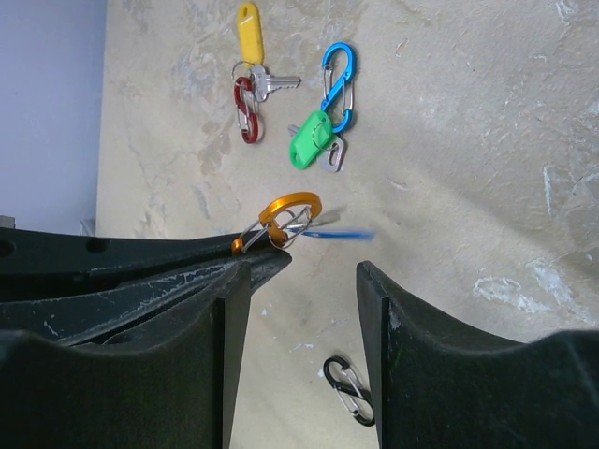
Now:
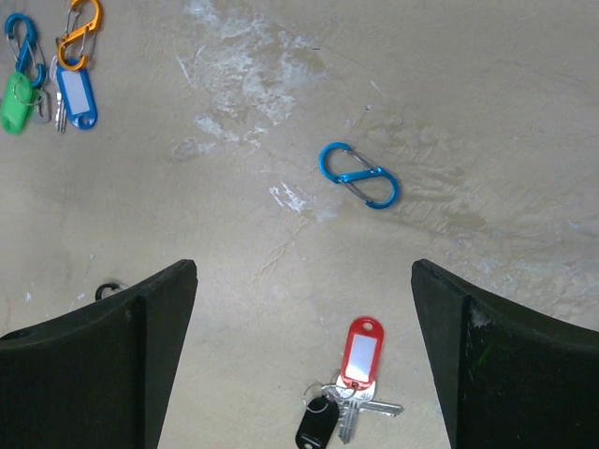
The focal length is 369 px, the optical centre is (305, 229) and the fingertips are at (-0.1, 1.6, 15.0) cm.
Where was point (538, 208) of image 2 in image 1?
out of view
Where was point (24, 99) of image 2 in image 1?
[320, 144]
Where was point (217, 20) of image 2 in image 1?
out of view
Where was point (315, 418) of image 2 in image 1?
out of view
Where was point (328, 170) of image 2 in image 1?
out of view
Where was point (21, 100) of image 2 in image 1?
[316, 144]
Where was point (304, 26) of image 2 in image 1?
out of view
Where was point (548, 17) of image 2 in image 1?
out of view
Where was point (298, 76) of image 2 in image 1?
out of view
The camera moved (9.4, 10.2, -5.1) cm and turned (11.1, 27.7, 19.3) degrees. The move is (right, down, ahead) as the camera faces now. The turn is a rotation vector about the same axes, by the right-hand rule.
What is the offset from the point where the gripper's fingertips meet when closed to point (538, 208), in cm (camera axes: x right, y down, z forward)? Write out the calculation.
In image 1: out of view, so can't triangulate
Depth by eye ≈ 19.9 cm
Right of the camera ≈ 12.7 cm
Down from the camera ≈ -1.2 cm
From the fingertips = (right, down, depth) - fingertips = (12.7, -1.2, 19.9) - (-0.1, 1.6, 15.0) = (12.8, -2.8, 4.9) cm
Between the fingers? no
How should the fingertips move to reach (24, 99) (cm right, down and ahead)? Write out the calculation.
In image 1: (320, 144)
Lens distortion: small
Corrected for the turn = (320, 144) rotated by (-11.1, -27.7, -19.3) degrees = (115, 244)
Parallax in y = 244 - 99 = 145 px
Pixels from centre = 244 - 229 = 15 px
Depth = (focal length · move down - pixels from centre · move ahead) / parallax = (369 · 10.2 - 15 · (-5.1)) / 145 = (3763.8 - (-76.5)) / 145 = 3840.3 / 145 = 26.5 cm
Right of the camera ≈ -20.5 cm
Down from the camera ≈ -9.5 cm
From the fingertips = (right, down, depth) - fingertips = (-20.5, -9.5, 26.5) - (-0.1, 1.6, 15.0) = (-20.4, -11.1, 11.5) cm
Between the fingers? no
